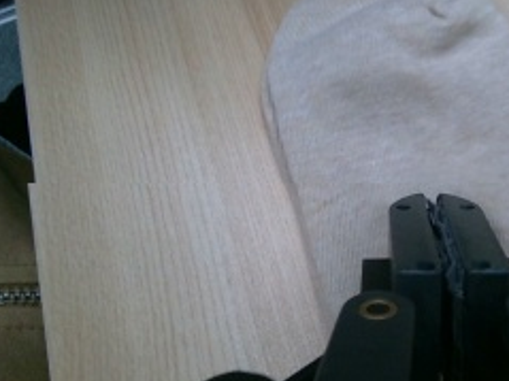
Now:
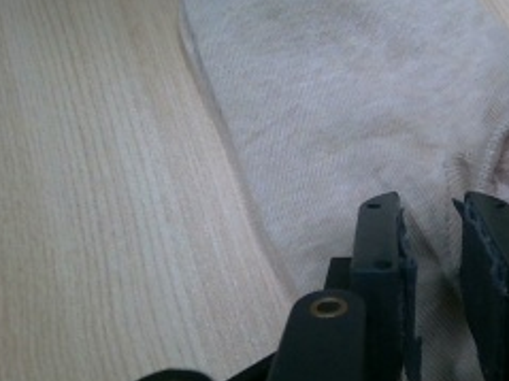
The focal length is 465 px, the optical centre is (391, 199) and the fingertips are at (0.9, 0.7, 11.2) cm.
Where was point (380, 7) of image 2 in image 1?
[451, 91]
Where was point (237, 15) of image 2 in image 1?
[315, 93]
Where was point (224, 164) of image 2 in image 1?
[287, 229]
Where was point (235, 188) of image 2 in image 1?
[295, 253]
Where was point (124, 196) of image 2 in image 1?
[189, 257]
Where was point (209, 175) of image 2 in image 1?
[268, 238]
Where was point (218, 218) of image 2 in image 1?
[277, 281]
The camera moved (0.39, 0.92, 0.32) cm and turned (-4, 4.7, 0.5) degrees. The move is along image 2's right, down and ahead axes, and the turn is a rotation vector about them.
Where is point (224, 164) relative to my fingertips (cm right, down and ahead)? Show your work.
Match in image 1: (287, 229)
Lens distortion: small
Without the rotation = (287, 229) rotated by (4, -4.7, -0.5) degrees = (246, 198)
Shift in y = 198 - 164 = 34 px
Pixels from centre = 198 - 199 = -1 px
Depth = (focal length * move down - pixels from centre * move ahead) / shift = (465 * 0.92 - (-1) * 0.32) / 34 = (427.8 - (-0.32)) / 34 = 428.12 / 34 = 12.6 cm
Right of the camera = (x - centre x) * depth / focal length = (224 - 391) * 12.6 / 465 = -4.5 cm
Down from the camera = (y - centre y) * depth / focal length = (164 - 199) * 12.6 / 465 = -0.9 cm
Offset = (right, down, depth) - fingertips = (-4.5, -0.9, 12.6) - (0.9, 0.7, 11.2) = (-5.4, -1.6, 1.4) cm
Would the fingertips close on that exact spot? no
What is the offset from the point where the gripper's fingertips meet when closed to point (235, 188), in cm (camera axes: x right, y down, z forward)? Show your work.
Match in image 1: (295, 253)
Lens distortion: small
Without the rotation = (295, 253) rotated by (4, -4.7, -0.5) degrees = (255, 222)
Shift in y = 222 - 188 = 34 px
Pixels from centre = 222 - 199 = 23 px
Depth = (focal length * move down - pixels from centre * move ahead) / shift = (465 * 0.92 - 23 * 0.32) / 34 = (427.8 - 7.36) / 34 = 420.44 / 34 = 12.4 cm
Right of the camera = (x - centre x) * depth / focal length = (235 - 391) * 12.4 / 465 = -4.2 cm
Down from the camera = (y - centre y) * depth / focal length = (188 - 199) * 12.4 / 465 = -0.3 cm
Offset = (right, down, depth) - fingertips = (-4.2, -0.3, 12.4) - (0.9, 0.7, 11.2) = (-5.1, -1.0, 1.2) cm
Would the fingertips close on that exact spot? no
